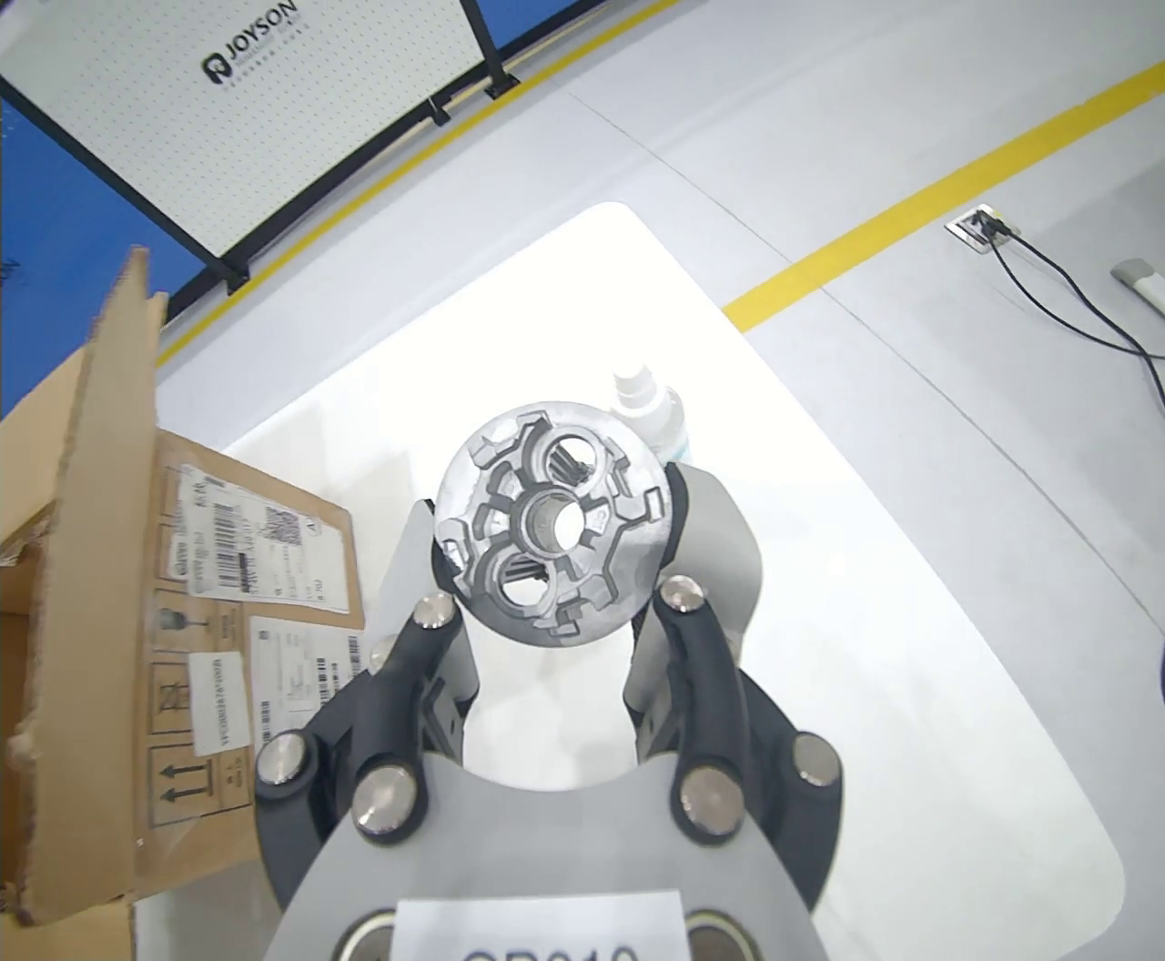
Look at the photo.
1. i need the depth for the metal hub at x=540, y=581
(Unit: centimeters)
Its depth is about 9.5 cm.
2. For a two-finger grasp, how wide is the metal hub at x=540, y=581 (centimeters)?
That'd be about 5.4 cm.
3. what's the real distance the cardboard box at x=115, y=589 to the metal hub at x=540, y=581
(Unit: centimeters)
Best guess: 20.8 cm.
